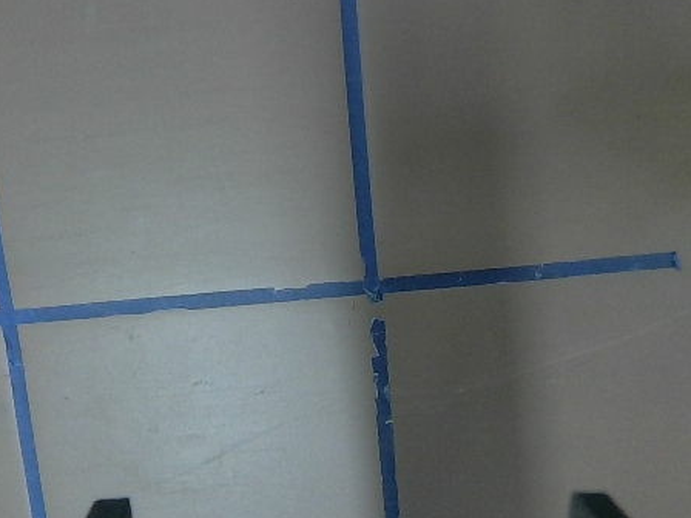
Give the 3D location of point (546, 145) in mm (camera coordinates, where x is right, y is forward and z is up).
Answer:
(122, 447, 69)

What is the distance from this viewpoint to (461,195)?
45.0cm

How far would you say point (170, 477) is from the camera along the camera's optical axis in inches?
18.73

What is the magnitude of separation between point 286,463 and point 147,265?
160mm

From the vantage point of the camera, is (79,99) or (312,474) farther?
(312,474)

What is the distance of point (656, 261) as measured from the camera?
0.46m

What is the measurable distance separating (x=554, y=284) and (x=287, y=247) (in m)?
0.17

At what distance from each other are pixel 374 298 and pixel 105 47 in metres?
0.23

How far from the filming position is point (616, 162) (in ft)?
1.48

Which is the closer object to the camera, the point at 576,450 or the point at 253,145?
the point at 253,145

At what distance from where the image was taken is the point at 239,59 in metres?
0.43

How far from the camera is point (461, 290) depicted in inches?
18.12

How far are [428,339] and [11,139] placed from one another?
0.29 meters

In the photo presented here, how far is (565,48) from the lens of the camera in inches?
17.22

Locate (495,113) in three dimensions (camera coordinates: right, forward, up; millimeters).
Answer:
(91, 442, 89)

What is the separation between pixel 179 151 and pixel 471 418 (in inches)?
10.02

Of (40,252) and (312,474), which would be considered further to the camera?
(312,474)

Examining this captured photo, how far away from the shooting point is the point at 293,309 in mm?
459

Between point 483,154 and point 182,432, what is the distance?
0.868ft

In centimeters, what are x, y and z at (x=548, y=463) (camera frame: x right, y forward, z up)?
(13.2, 48.2, -13.4)

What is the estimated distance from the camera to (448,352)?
1.532ft
